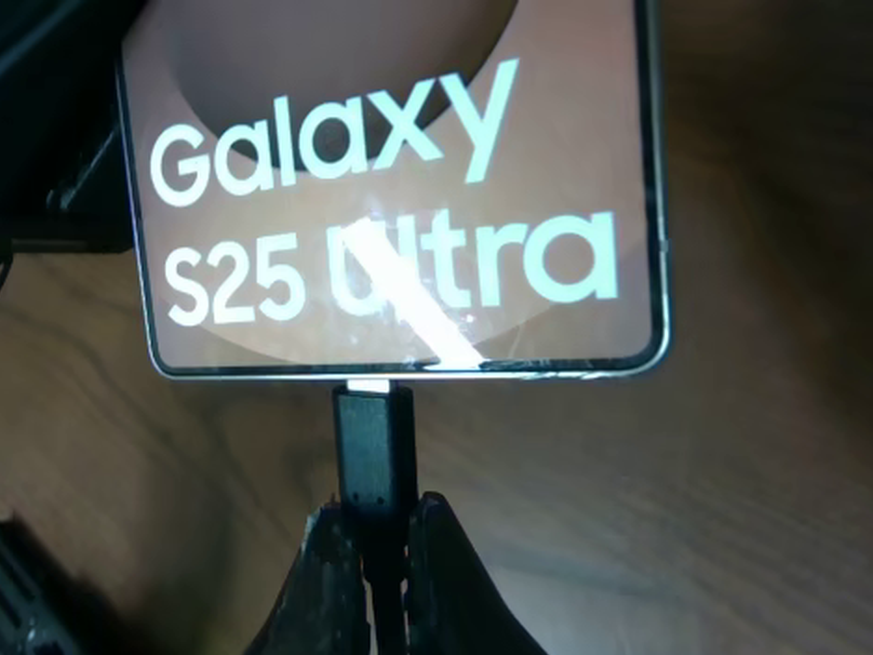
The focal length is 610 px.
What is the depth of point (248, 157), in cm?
8.4
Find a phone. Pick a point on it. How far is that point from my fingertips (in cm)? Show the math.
Where the fingertips would meet: pixel (363, 554), depth ≈ 9.5 cm
Phone: pixel (393, 149), depth ≈ 7.7 cm
Forward = object depth - fingertip depth = 7.7 - 9.5 = -1.8 cm
Right of the fingertips ≈ 0.4 cm
Down from the fingertips ≈ -5.8 cm
Total distance = sqrt(forward^2 + right^2 + down^2) = sqrt((-1.8)^2 + 0.4^2 + (-5.8)^2) = 6.1 cm
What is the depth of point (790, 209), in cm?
26.9
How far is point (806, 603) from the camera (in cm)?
23.0
